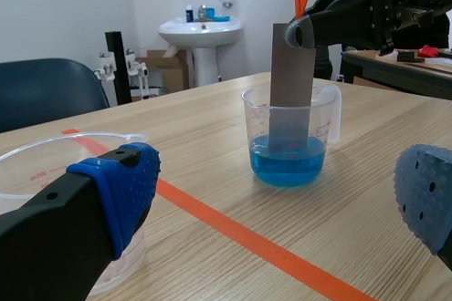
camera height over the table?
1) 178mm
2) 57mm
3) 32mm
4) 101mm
1
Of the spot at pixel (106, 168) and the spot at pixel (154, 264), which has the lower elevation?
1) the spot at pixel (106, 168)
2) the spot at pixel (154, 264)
2
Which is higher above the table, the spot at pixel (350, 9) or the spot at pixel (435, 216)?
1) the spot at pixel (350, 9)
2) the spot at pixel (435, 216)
1
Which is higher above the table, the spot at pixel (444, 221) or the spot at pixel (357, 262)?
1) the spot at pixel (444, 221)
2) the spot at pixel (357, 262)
1
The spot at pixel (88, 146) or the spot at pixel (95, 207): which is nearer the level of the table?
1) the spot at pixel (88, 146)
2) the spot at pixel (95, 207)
1
